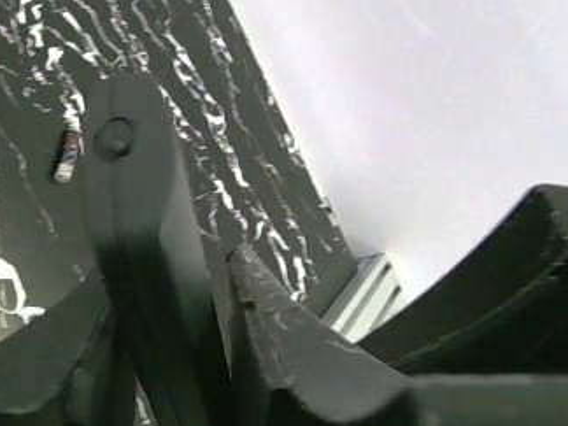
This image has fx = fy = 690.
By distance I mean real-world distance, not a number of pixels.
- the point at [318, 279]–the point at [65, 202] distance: 314 mm
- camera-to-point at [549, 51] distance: 663 mm
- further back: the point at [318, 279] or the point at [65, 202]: the point at [318, 279]
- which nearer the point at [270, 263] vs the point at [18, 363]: the point at [18, 363]
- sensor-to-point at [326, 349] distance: 93 mm
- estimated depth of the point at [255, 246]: 617 mm
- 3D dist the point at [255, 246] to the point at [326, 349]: 525 mm
